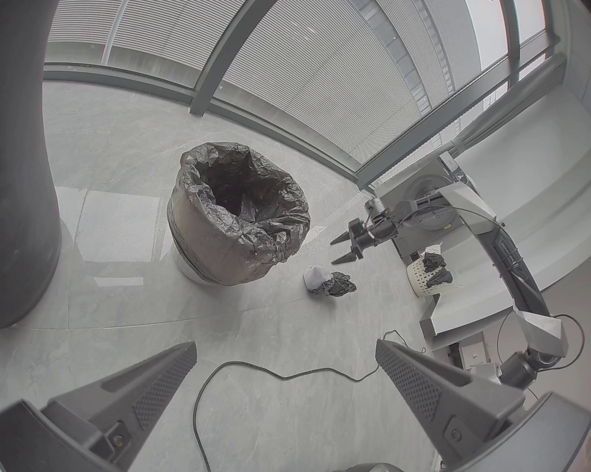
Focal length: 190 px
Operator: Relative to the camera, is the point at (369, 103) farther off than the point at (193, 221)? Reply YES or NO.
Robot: YES
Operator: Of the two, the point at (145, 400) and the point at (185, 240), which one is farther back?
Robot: The point at (185, 240)
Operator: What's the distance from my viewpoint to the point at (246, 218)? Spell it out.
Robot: Forty-two centimetres
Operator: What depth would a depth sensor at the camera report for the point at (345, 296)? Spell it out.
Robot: Seventy-three centimetres
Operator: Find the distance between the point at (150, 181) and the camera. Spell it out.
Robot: Forty-three centimetres
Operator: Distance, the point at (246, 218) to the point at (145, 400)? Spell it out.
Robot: Thirty-nine centimetres
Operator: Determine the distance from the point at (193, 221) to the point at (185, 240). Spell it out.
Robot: Three centimetres
